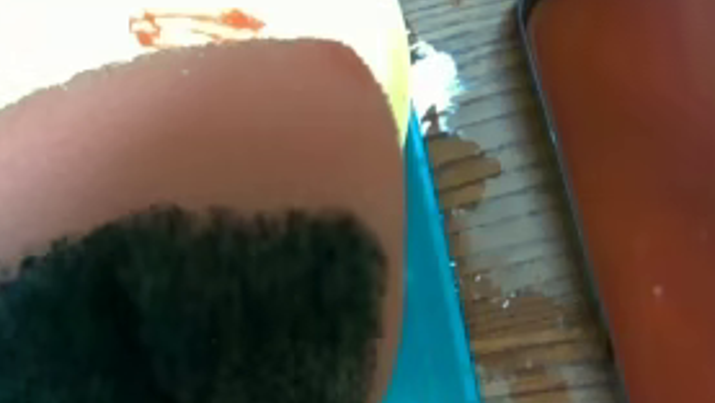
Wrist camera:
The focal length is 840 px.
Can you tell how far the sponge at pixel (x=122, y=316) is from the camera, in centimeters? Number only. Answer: 6.3
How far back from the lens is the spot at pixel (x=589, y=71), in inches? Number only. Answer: 13.3
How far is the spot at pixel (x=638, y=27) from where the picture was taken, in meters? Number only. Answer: 0.338
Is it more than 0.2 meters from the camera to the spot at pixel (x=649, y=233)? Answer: yes
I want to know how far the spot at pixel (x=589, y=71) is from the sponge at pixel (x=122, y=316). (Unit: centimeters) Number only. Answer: 29.9
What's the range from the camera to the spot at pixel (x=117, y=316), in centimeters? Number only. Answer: 6.3
